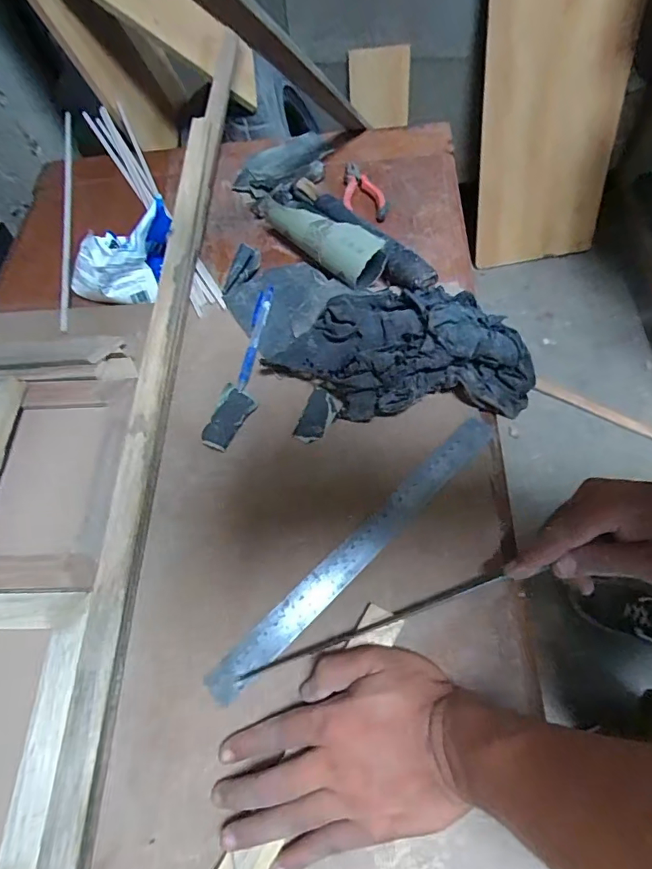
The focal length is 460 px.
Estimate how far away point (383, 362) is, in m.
0.43
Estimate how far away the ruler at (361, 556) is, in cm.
39.8
